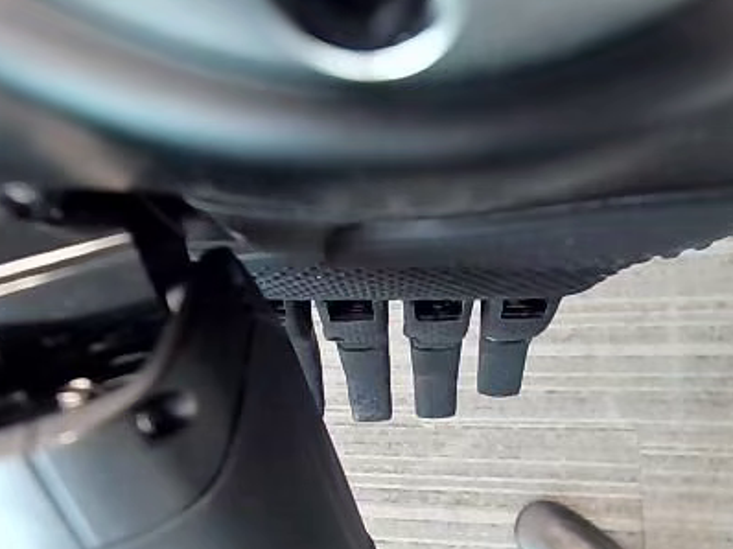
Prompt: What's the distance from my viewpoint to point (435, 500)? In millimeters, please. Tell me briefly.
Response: From the lens, point (435, 500) is about 596 millimeters away.

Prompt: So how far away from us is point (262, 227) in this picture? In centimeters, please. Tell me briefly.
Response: Measured from the camera, point (262, 227) is 6.6 centimeters away.

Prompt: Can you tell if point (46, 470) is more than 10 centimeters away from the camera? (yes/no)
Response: no

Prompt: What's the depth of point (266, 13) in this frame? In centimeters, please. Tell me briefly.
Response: Point (266, 13) lies at roughly 4.7 centimeters from the camera.

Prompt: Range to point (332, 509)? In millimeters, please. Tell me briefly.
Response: Point (332, 509) appears at a camera distance of 67 millimeters.

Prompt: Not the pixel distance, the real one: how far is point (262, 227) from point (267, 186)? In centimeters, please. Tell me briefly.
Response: Straight-line distance, point (262, 227) to point (267, 186): 1.0 centimeters.

